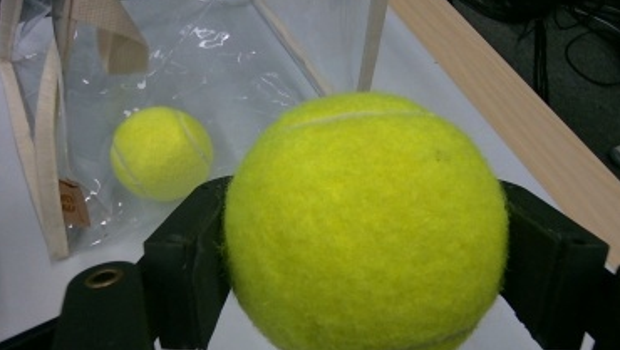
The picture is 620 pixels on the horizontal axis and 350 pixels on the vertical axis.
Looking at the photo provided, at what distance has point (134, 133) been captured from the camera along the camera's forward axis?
236 millimetres

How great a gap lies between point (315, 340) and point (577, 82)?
155.8 centimetres

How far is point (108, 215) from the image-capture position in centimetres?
27.4

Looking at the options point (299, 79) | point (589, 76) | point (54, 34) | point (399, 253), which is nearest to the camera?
point (399, 253)

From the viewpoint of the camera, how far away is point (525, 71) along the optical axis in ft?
4.17

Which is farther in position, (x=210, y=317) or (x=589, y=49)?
(x=589, y=49)

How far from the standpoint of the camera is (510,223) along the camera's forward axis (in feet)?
0.27

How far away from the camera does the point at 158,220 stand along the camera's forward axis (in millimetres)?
275

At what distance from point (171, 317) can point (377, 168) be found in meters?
0.05

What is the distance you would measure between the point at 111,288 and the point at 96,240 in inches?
9.34

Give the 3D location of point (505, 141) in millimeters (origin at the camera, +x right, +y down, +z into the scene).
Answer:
(192, -33, 348)

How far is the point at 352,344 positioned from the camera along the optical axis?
0.214 feet

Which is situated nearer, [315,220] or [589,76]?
[315,220]

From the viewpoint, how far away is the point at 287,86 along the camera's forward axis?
34.5 centimetres

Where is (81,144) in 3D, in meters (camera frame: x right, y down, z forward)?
(-0.180, -0.024, 0.294)

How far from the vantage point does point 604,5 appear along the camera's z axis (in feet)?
4.72

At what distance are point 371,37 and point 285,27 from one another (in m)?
0.17
